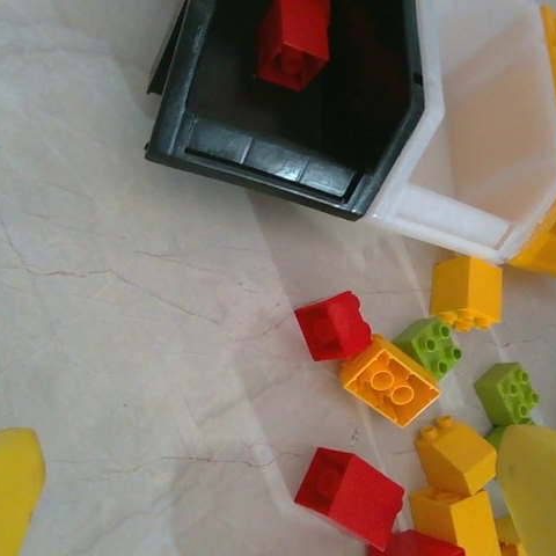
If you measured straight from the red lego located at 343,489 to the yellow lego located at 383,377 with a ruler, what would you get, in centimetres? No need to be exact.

7 cm.

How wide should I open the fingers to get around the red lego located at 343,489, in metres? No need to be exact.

0.03 m.

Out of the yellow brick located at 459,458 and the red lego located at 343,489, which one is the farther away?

The yellow brick.

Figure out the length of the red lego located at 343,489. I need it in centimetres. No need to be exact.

5 cm.

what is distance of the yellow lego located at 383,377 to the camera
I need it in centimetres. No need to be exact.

25 cm.

